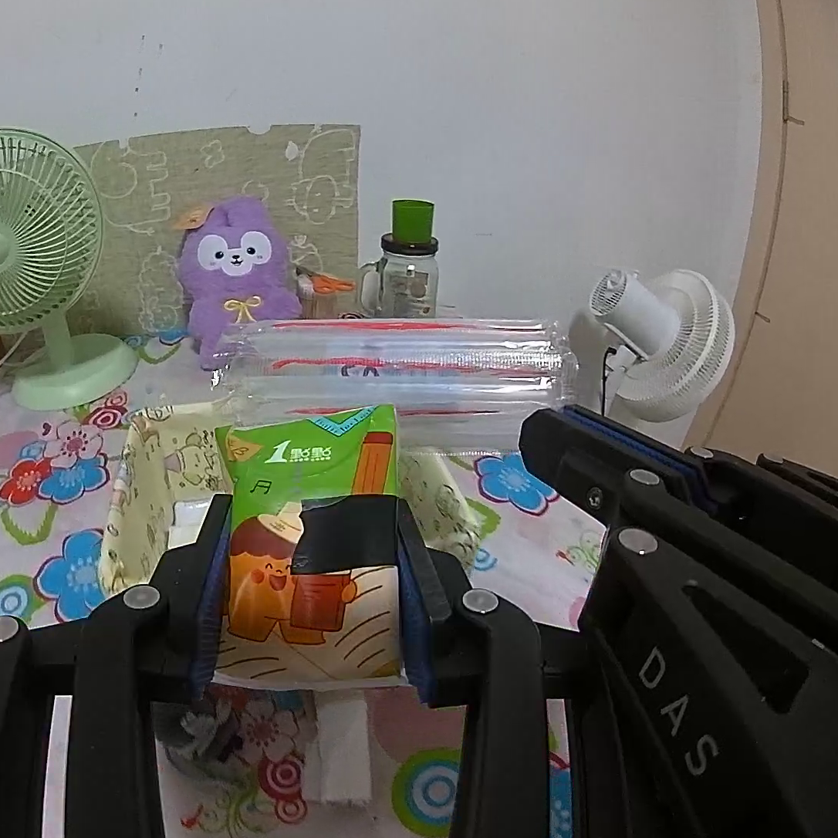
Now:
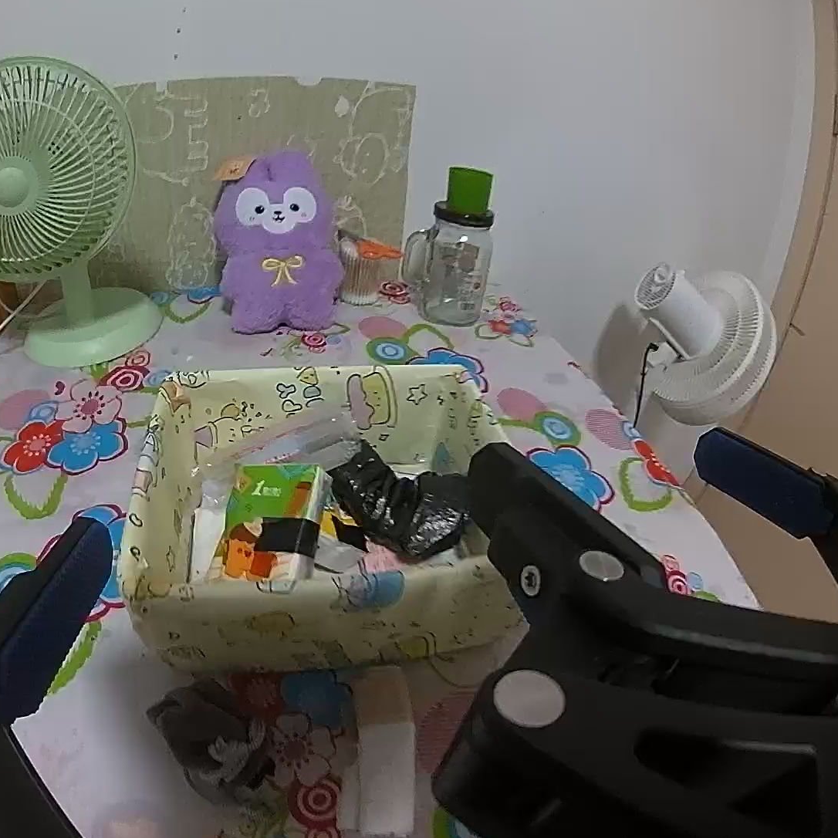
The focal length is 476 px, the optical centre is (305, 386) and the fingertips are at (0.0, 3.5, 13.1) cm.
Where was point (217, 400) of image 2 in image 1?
[181, 430]
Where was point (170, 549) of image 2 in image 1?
[145, 555]
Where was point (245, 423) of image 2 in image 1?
[208, 449]
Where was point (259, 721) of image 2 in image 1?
[226, 700]
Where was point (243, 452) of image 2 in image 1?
[208, 475]
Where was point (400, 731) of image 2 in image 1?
[354, 709]
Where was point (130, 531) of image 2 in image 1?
[108, 539]
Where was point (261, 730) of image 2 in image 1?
[228, 707]
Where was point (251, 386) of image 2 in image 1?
[210, 417]
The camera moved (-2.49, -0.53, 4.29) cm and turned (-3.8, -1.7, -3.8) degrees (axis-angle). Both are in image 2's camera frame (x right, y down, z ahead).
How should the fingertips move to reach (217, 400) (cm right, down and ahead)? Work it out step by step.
Same point in image 1: (181, 430)
Lens distortion: too large to triangulate
Depth ≈ 29.2 cm
Right of the camera = (x − centre x) × depth ÷ focal length = (217 − 305) × 29.2 ÷ 476 = -5.4 cm
Down from the camera = (y − centre y) × depth ÷ focal length = (400 − 386) × 29.2 ÷ 476 = 0.9 cm
Offset = (right, down, depth) − fingertips = (-5.4, 0.9, 29.2) − (0.0, 3.5, 13.1) = (-5.4, -2.6, 16.1) cm
Would closing now pinch that exact spot? no
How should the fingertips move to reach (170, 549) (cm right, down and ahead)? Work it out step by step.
Same point in image 1: (145, 555)
Lens distortion: too large to triangulate
Depth ≈ 22.6 cm
Right of the camera ≈ -6.9 cm
Down from the camera ≈ 8.3 cm
Offset = (right, down, depth) − fingertips = (-6.9, 8.3, 22.6) − (0.0, 3.5, 13.1) = (-6.9, 4.8, 9.5) cm
Would closing now pinch that exact spot? no
